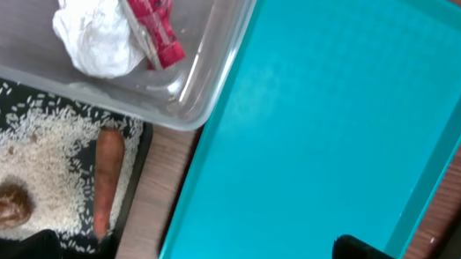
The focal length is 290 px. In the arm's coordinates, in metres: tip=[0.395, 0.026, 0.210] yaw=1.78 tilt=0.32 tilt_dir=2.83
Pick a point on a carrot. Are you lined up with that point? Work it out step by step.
Carrot: at (111, 149)
Spot straight below the gripper: (163, 139)
Offset right in the image ≈ -0.050 m
Offset up in the image ≈ -0.004 m
Image right, in the arm's axes = (cos(yaw), sin(yaw)) = (cos(1.78), sin(1.78)) = (-0.208, 0.978)
Image up, in the arm's axes = (-sin(yaw), cos(yaw)) = (-0.978, -0.208)
Move = offset right × image right + offset up × image up = -0.050 × (-0.208, 0.978) + (-0.004) × (-0.978, -0.208) = (0.014, -0.048) m
Goal = tip + move = (0.395, 0.026) + (0.014, -0.048) = (0.409, -0.022) m
Length of the move = √(0.014² + (-0.048)²) = 0.050 m
Lined up (within 0.02 m)? 0.050 ≥ 0.02, so no
